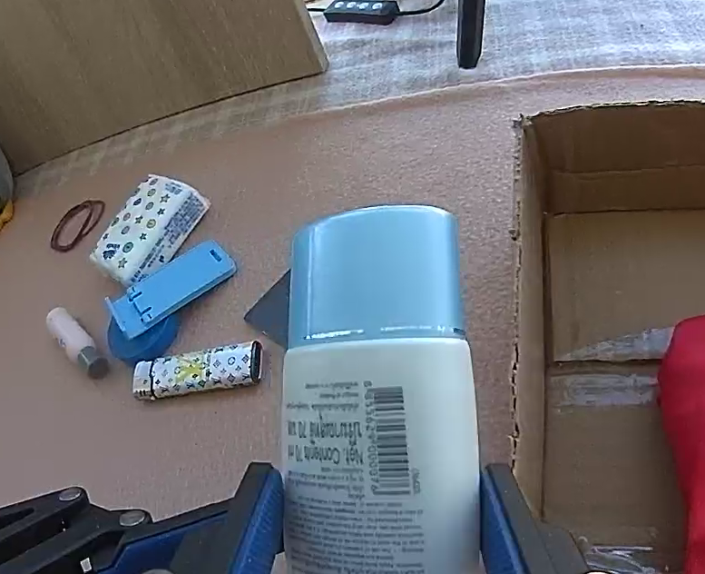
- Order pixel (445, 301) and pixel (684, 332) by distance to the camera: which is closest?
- pixel (445, 301)
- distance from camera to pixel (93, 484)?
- about 286 mm
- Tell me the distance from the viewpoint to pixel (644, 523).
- about 177 mm
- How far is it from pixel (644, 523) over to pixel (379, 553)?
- about 134 mm
